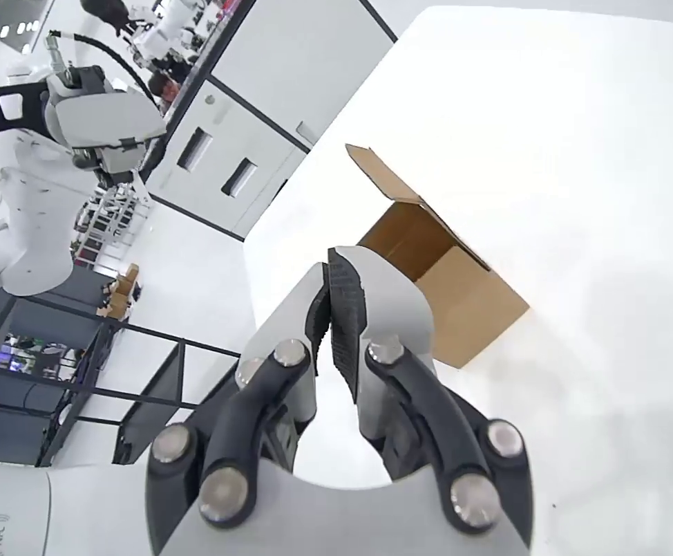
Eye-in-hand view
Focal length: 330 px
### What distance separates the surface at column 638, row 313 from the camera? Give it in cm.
20.3 cm

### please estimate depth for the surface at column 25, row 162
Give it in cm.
34.0 cm

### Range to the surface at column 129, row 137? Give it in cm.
21.4 cm

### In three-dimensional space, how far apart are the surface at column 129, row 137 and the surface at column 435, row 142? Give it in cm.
34.1 cm

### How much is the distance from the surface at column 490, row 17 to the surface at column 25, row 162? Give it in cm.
59.4 cm

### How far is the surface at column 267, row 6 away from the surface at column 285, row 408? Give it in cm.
90.3 cm

